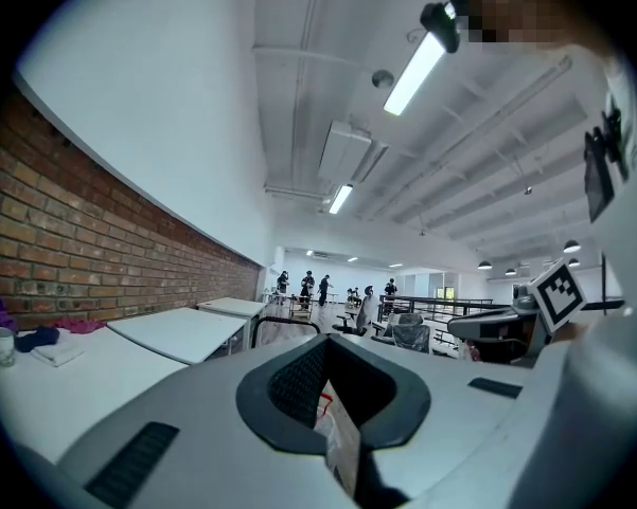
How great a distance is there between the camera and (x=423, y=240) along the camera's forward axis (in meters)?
4.809

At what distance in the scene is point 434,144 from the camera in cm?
191.1

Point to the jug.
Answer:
(338, 434)

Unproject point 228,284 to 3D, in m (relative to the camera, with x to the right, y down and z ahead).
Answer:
(-1.317, 0.427, 2.148)

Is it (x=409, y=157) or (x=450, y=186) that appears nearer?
(x=409, y=157)

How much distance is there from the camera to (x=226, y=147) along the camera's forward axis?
3.949 ft

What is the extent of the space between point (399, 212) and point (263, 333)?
4.691 meters

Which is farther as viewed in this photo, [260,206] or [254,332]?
[260,206]

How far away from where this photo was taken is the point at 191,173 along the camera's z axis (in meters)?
0.860

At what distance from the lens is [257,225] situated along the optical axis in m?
2.775

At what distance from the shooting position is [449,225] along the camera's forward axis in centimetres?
428.4

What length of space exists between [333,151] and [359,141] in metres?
0.357

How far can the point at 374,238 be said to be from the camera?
15.391 ft

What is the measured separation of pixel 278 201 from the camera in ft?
13.107

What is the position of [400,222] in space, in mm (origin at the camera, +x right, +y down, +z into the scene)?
(2618, -1039, 4758)

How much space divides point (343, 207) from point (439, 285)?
4.358m

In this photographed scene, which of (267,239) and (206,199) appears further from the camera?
(267,239)

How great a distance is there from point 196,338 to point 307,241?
12.729ft
